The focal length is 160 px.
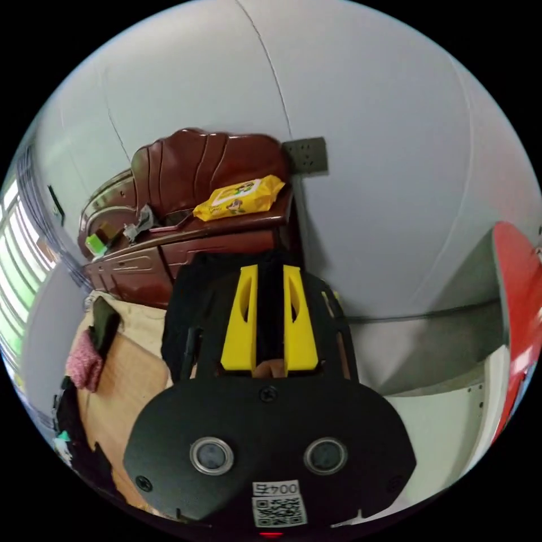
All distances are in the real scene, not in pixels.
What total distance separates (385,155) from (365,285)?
0.68 meters

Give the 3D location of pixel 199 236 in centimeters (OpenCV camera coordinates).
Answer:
(-23.8, -13.0, 48.3)

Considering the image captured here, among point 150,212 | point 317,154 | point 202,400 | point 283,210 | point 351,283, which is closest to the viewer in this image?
point 202,400

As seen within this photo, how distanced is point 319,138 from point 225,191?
0.43 meters

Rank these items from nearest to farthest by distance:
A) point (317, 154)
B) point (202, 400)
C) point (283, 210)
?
point (202, 400) → point (283, 210) → point (317, 154)

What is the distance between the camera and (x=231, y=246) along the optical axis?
482mm

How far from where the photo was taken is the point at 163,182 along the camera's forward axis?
1.781ft

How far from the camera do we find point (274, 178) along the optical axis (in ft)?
1.59

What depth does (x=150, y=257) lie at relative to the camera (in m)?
0.57

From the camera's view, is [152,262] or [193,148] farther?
[152,262]

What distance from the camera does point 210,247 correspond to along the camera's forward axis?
498 millimetres

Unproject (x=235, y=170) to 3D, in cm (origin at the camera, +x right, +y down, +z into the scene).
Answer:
(-13.0, -39.3, 50.4)

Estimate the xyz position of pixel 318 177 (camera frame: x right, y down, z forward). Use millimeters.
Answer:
(203, -417, 574)

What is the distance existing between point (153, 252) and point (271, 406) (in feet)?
2.39

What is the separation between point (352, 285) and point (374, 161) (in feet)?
2.16

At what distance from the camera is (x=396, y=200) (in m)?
0.53

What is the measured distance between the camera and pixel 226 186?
545 mm

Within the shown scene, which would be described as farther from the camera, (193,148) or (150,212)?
(150,212)

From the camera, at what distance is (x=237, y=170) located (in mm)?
505

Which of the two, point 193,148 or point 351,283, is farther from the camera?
point 351,283

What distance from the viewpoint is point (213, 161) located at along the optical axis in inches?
19.08

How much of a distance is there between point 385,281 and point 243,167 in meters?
0.93

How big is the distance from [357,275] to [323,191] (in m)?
0.49
